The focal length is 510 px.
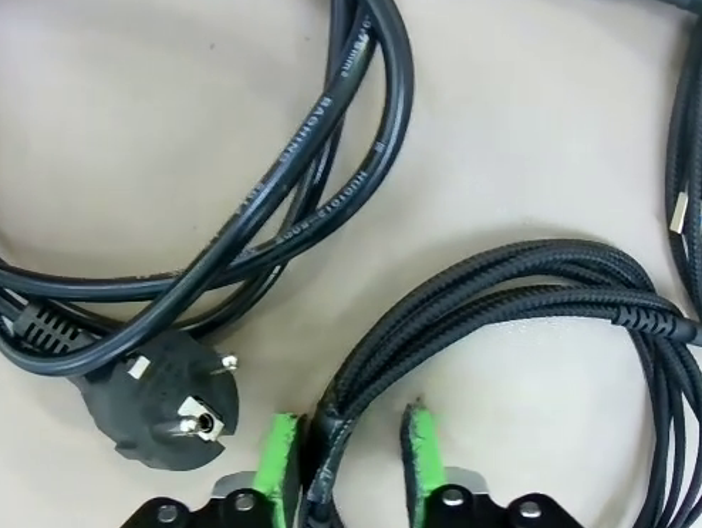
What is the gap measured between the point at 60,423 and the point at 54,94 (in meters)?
0.111

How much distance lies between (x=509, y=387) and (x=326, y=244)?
0.075m

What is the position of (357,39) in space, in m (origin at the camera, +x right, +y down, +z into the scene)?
(0.001, -0.050, 0.108)

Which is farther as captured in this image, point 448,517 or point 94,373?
point 94,373

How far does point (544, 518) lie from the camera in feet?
0.292

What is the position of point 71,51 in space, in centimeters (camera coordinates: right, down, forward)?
(-8.0, -6.3, 12.5)

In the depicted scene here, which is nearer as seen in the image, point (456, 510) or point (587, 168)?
point (456, 510)

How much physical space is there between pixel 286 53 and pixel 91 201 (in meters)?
0.070

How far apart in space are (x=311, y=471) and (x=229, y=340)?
0.151 feet

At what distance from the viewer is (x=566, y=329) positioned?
0.152m

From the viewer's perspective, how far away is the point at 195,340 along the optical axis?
0.131 meters

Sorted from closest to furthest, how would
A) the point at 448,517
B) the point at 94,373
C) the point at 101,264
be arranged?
the point at 448,517 < the point at 94,373 < the point at 101,264

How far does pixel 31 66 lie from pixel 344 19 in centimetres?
9.4

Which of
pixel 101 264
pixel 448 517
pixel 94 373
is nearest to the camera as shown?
pixel 448 517

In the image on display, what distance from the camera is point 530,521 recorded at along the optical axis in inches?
3.49

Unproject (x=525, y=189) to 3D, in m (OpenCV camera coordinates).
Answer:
(0.050, -0.022, 0.140)

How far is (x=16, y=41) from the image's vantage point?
0.123 metres

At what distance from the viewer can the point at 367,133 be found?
0.135 metres

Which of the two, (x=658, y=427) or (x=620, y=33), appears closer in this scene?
(x=620, y=33)

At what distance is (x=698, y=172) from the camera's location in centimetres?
12.7

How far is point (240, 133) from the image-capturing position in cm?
13.4

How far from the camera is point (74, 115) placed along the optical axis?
13.0 centimetres

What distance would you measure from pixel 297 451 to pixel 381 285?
0.053 m
